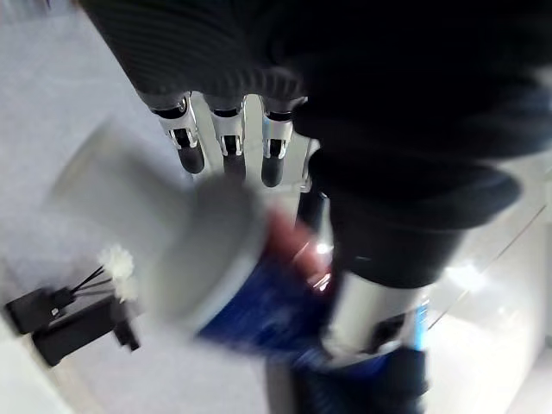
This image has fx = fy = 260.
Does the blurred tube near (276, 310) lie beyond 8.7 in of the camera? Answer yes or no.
No.
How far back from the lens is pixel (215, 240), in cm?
Estimated at 12.5 cm.
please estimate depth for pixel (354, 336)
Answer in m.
Roughly 0.121 m.
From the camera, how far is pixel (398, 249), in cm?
Roughly 8.8 cm from the viewpoint.
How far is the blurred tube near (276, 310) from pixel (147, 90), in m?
Estimated: 0.104 m.
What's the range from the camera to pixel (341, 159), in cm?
6.8 cm, roughly.
